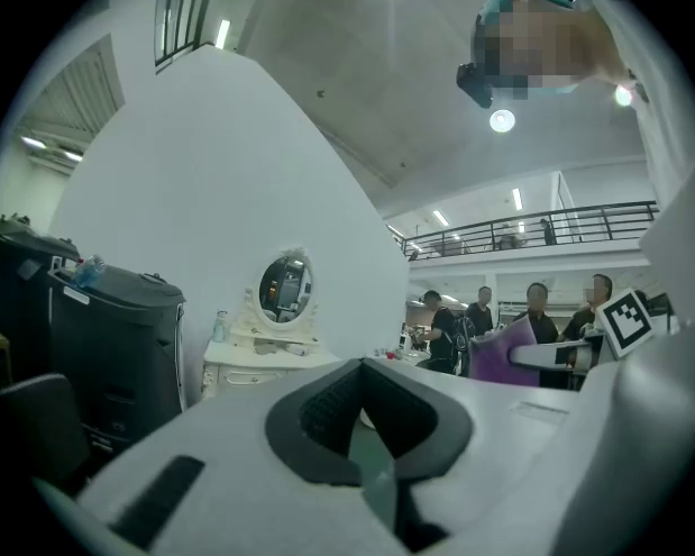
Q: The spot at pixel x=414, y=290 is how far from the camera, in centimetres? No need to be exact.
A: 499 centimetres
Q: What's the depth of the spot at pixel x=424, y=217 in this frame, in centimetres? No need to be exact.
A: 550 centimetres
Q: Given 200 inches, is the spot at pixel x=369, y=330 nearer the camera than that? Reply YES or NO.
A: YES
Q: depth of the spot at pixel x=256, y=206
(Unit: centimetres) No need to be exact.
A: 127 centimetres
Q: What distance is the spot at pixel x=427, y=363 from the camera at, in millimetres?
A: 1643 millimetres
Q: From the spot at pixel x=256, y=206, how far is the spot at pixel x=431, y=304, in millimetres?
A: 2172 millimetres
